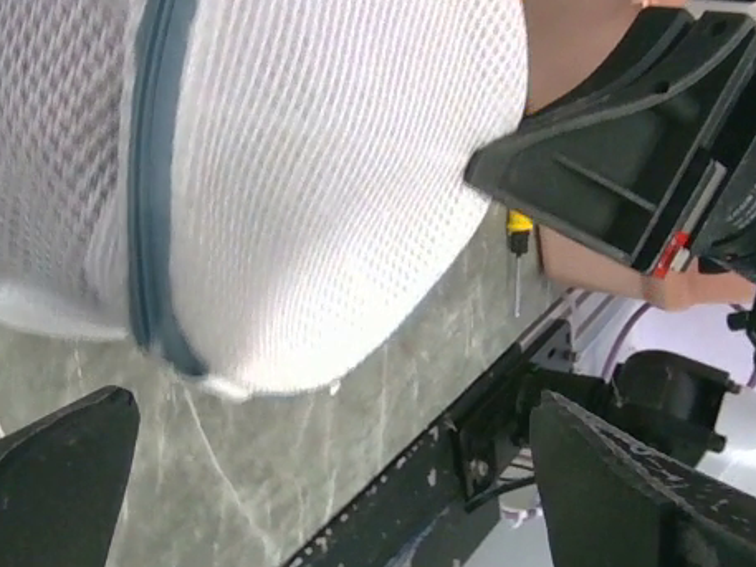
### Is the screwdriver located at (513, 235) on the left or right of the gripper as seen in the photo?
Right

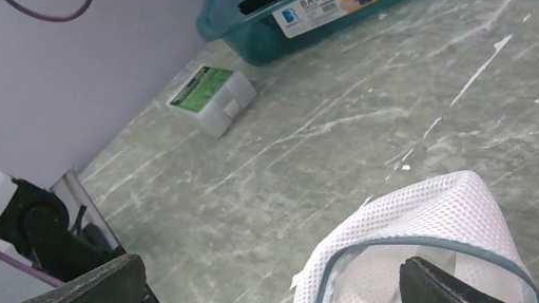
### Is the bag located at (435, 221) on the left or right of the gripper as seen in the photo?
Right

